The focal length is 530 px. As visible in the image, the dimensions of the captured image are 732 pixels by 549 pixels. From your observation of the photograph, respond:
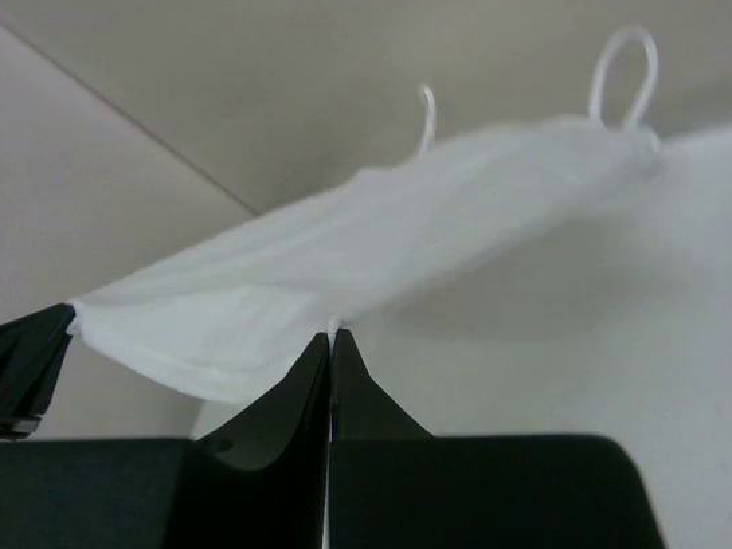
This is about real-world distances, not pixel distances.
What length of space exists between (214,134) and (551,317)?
0.578m

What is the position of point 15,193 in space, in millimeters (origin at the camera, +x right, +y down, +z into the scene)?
(-490, -113, 718)

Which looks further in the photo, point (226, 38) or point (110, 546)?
point (226, 38)

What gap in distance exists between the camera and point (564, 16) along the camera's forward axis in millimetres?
472

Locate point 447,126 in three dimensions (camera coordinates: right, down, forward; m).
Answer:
(0.100, -0.181, 0.650)

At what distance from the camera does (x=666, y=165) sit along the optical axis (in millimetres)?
506

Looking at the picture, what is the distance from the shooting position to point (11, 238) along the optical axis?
2.329 ft

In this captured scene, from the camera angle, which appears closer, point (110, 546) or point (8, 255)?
point (110, 546)

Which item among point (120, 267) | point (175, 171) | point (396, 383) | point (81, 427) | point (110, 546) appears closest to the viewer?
point (110, 546)

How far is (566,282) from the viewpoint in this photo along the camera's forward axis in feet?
1.687

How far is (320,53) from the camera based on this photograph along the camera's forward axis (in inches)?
23.43

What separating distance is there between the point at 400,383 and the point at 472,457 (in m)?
0.563

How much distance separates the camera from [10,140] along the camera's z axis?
71.6 cm

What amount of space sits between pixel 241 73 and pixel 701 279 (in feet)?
1.822

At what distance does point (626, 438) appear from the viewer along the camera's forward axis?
1.356 ft

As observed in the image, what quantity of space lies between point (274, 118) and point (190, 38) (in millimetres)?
150

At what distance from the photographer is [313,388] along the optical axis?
103mm

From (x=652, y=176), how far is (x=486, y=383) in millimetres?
251

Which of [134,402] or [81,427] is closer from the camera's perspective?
[81,427]

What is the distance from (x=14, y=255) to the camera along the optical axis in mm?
711

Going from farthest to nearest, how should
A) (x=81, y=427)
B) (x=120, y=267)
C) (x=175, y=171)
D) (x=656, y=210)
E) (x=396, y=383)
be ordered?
(x=175, y=171) → (x=120, y=267) → (x=81, y=427) → (x=396, y=383) → (x=656, y=210)

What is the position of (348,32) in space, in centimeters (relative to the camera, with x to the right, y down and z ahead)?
(-1.9, -25.6, 55.7)

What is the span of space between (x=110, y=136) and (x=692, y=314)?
818mm
